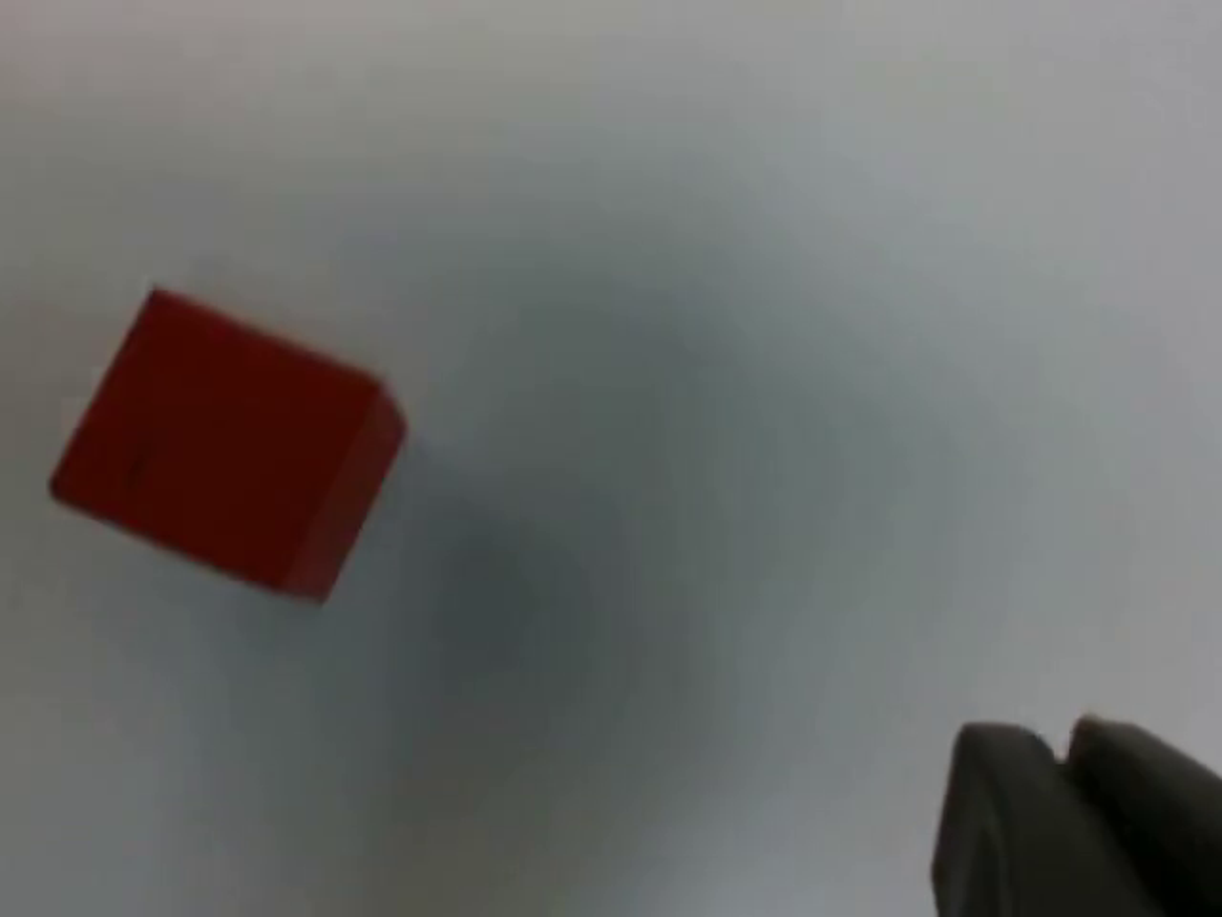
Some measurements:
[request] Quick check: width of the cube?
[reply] 6.5cm.
